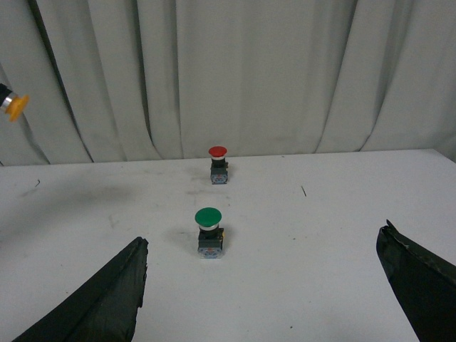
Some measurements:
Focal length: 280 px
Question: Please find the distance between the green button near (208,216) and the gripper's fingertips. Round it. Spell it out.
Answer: Thirty-one centimetres.

